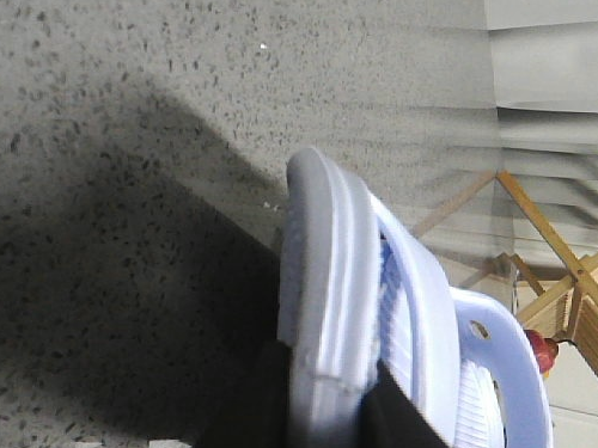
Along the camera's viewing axis, the point at (179, 258) is 19.3cm out.
The estimated depth of the point at (138, 14) from the camera is 16.3cm.
The distance between the camera and the point at (443, 410) comes out to 13.9cm.
From the viewpoint of this photo, the point at (286, 255) is 11.9cm away.
The range from the camera to the point at (165, 86) is 17.6cm.
